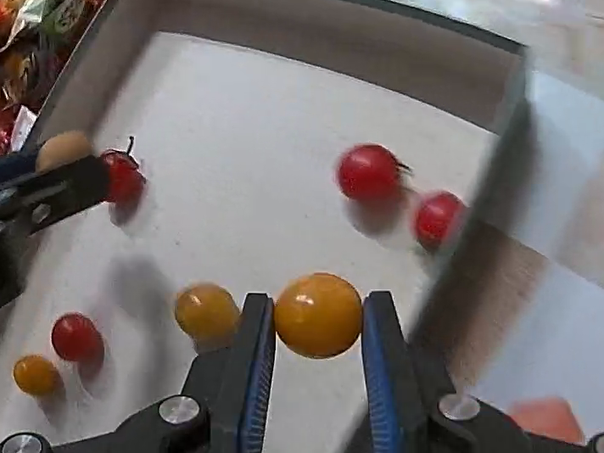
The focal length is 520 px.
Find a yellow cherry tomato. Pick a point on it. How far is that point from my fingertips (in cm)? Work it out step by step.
Where the fingertips would meet: pixel (319, 324), depth: about 12.9 cm
Yellow cherry tomato: pixel (320, 314), depth: about 11.6 cm
Ahead = object depth - fingertip depth = 11.6 - 12.9 = -1.3 cm
Right of the fingertips: about 0.0 cm
Down from the fingertips: about -0.6 cm
Straight-line distance = sqrt(ahead^2 + right^2 + down^2) = sqrt((-1.3)^2 + 0.0^2 + (-0.6)^2) = 1.4 cm
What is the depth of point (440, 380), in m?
0.087
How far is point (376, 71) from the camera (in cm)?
21.4
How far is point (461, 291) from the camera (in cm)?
17.8
